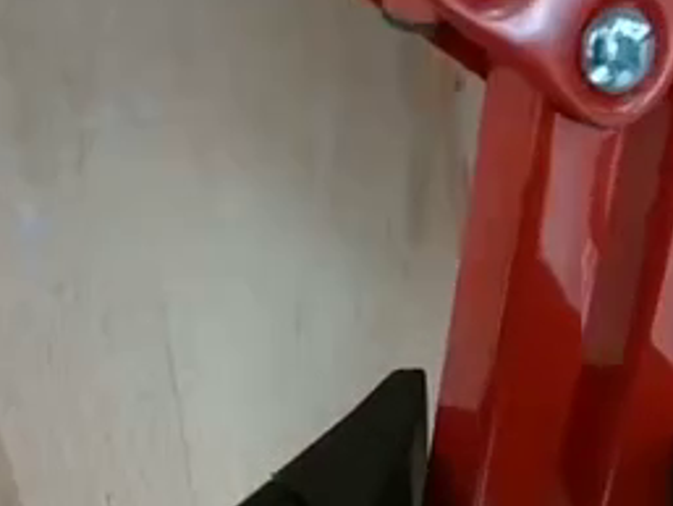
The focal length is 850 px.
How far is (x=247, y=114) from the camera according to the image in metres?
0.111

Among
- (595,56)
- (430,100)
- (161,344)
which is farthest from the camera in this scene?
(161,344)

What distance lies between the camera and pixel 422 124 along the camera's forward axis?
0.365ft

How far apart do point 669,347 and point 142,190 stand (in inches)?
2.82

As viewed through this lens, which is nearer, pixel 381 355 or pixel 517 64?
pixel 517 64

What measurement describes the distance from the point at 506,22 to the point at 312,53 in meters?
0.049

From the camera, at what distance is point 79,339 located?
130 millimetres

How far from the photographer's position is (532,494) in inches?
3.16

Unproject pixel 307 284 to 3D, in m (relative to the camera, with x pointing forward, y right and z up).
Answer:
(0.124, -0.004, -0.005)

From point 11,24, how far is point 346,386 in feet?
0.224

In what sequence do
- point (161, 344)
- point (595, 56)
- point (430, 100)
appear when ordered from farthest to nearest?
1. point (161, 344)
2. point (430, 100)
3. point (595, 56)

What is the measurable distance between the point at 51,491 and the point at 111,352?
0.106 ft

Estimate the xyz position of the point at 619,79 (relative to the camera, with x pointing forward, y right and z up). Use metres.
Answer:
(0.063, 0.022, 0.013)

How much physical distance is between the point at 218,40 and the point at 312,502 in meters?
0.058

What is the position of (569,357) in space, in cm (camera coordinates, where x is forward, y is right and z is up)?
(7.6, 2.2, -1.0)

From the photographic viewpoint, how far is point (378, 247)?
121 mm

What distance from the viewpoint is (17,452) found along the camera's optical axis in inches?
5.59

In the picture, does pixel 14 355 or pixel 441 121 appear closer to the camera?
pixel 441 121

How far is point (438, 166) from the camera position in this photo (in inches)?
4.50

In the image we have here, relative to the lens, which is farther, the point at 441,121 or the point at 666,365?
the point at 441,121

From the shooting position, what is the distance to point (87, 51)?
10.7cm

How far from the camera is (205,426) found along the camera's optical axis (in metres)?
0.139

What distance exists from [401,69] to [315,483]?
0.178ft
